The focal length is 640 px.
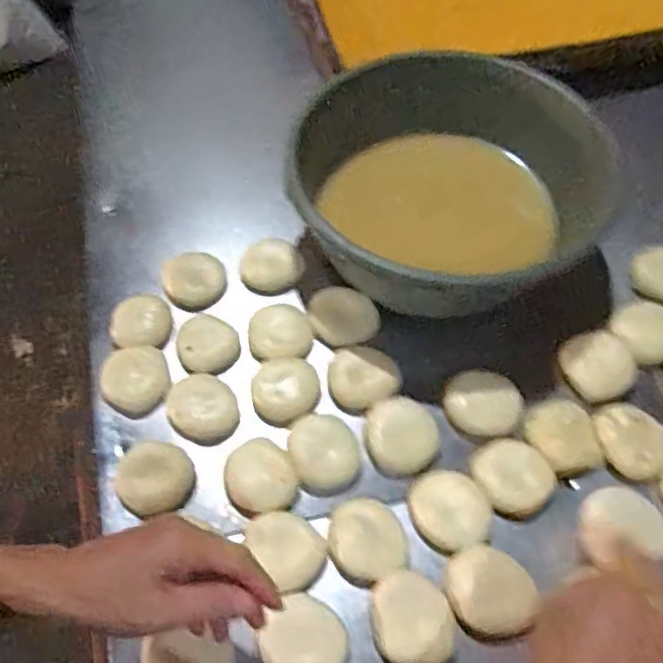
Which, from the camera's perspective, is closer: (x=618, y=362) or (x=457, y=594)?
(x=457, y=594)

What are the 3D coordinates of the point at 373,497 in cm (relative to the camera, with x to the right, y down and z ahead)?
(3.4, 14.4, 56.5)

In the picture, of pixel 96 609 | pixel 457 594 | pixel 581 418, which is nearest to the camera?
pixel 96 609

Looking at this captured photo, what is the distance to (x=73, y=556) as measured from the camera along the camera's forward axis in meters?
0.369

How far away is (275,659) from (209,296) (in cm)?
34.6

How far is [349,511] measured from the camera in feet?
1.793

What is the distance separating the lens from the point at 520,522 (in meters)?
0.551

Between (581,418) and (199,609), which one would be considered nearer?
(199,609)

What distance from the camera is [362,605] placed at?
505mm

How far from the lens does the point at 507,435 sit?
59.1cm

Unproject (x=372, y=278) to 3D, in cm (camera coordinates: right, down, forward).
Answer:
(3.4, -4.8, 57.6)

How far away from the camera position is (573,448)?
0.567 metres

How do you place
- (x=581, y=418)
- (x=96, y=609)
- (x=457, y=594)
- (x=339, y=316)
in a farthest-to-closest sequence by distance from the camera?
(x=339, y=316) > (x=581, y=418) > (x=457, y=594) > (x=96, y=609)

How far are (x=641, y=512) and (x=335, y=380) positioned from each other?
0.260 meters

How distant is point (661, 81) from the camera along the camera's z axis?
81.3 cm

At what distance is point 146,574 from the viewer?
0.361 meters

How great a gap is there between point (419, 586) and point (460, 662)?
58mm

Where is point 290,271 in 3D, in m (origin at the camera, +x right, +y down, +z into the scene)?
(-0.045, -0.063, 0.660)

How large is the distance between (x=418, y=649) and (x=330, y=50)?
28.79 inches

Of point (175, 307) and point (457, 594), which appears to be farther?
point (175, 307)

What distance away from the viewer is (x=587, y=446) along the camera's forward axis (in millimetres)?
564

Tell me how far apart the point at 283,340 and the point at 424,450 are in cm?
16.8

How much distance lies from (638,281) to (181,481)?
0.485 m
